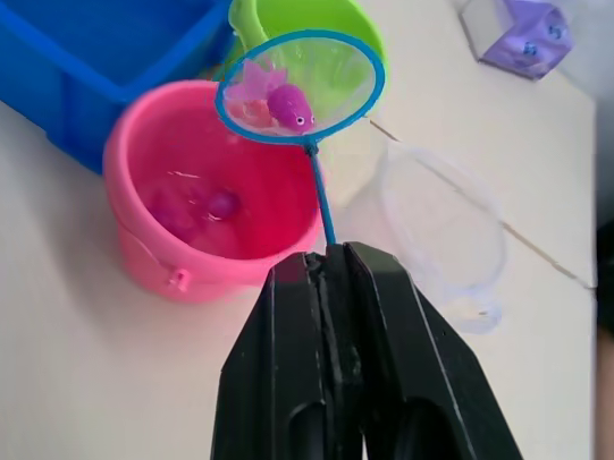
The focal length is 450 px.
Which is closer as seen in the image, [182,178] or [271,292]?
[271,292]

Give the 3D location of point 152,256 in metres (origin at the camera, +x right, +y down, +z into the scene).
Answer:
(-0.070, 0.012, 0.203)

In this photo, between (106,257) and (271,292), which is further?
(106,257)

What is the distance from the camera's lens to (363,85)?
0.656 feet

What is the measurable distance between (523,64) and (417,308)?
69.7 cm

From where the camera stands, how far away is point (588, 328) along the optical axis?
496mm

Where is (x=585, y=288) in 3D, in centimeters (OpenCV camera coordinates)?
(33.2, 7.0, 53.5)

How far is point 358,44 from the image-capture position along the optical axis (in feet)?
0.646

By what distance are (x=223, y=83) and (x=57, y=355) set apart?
0.540ft

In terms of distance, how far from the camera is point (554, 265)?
0.508m

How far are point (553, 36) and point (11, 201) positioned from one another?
26.54 inches

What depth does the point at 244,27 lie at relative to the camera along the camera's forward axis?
258mm

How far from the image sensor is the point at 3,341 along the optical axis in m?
0.223

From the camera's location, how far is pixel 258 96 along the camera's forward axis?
0.657ft

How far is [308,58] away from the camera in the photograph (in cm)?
19.9

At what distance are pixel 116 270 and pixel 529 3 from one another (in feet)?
2.114

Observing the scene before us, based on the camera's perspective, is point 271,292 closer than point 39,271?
Yes
